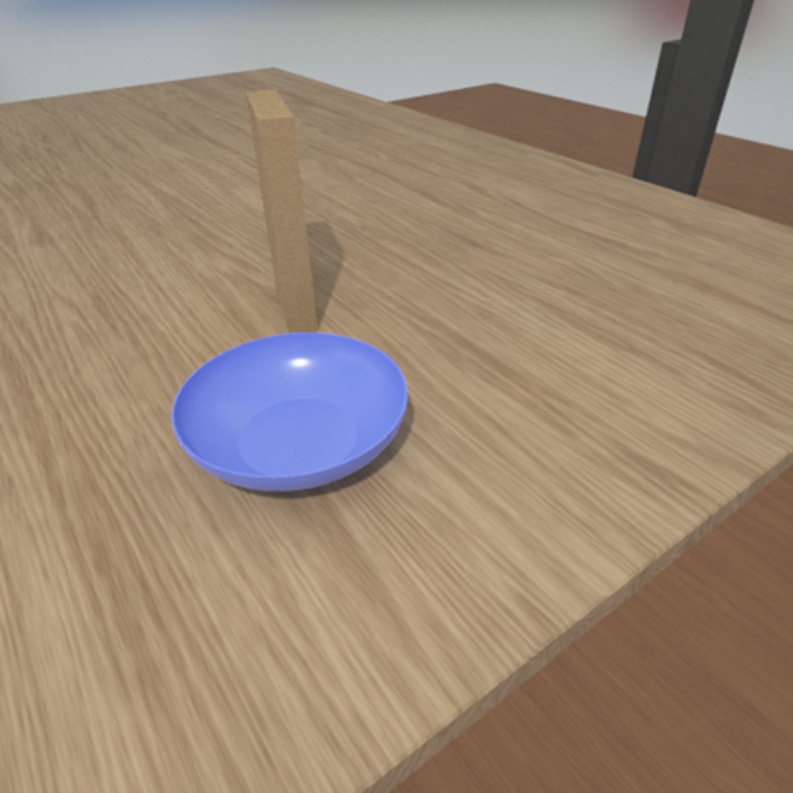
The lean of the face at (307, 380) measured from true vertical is 58°.
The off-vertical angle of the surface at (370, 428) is 60°.
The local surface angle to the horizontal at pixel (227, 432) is 28°.
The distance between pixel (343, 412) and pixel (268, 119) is 245 mm.
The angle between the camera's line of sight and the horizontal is 38°.
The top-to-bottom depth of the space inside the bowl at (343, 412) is 42 mm.
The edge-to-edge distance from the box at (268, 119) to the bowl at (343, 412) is 68 mm.
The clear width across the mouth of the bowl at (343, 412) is 174 mm.
